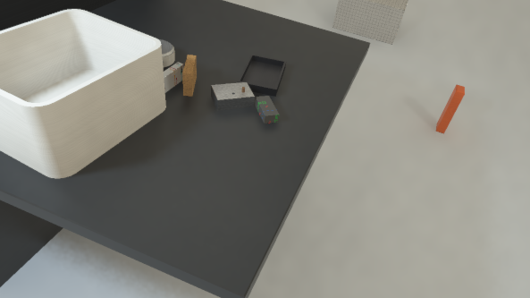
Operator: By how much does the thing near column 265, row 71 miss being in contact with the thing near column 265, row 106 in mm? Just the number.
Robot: 32
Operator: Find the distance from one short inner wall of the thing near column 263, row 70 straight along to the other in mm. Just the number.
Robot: 126
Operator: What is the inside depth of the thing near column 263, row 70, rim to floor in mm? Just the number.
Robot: 14
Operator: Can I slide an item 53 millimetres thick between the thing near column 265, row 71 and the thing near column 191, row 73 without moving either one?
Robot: yes
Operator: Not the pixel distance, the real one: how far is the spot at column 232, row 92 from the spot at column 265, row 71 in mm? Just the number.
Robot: 157
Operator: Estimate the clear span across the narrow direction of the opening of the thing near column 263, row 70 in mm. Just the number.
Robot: 79
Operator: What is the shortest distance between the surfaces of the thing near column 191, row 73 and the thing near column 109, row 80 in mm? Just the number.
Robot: 45
